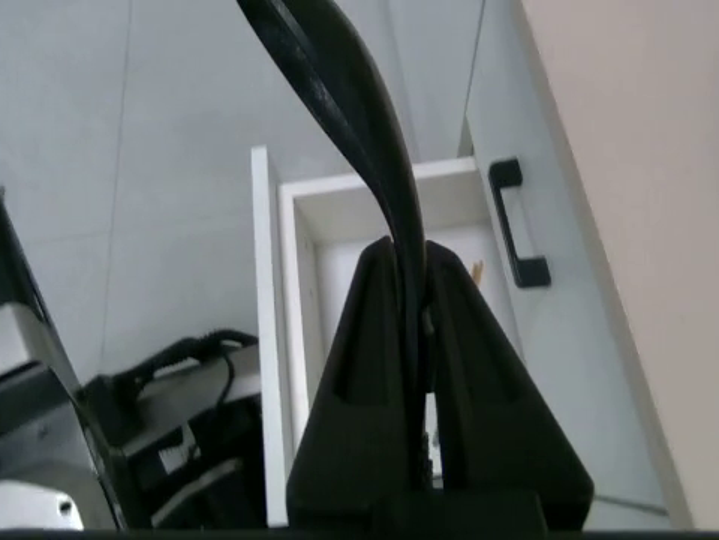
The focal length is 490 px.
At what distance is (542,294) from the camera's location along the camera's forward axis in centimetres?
34.9

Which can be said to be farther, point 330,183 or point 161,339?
point 161,339

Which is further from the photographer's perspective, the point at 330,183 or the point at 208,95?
the point at 208,95

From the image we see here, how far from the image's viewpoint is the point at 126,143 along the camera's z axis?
124.1cm

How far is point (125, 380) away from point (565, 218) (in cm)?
71.5

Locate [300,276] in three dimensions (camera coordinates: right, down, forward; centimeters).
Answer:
(-6.5, 0.8, 53.5)

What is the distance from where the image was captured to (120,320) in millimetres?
1075

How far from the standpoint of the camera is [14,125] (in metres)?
1.31

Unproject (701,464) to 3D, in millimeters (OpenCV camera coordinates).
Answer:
(124, 70, 171)

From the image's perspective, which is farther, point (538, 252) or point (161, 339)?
point (161, 339)

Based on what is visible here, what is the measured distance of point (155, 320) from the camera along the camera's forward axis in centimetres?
106.4

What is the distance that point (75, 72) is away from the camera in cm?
134.9

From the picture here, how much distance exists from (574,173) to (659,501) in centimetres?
15.0

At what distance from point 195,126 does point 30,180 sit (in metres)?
0.44

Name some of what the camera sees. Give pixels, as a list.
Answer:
- spoon [334,90]

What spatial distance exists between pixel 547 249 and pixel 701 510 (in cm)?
18.9

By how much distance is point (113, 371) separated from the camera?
1.04 m

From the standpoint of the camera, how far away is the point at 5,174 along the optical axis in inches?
49.57
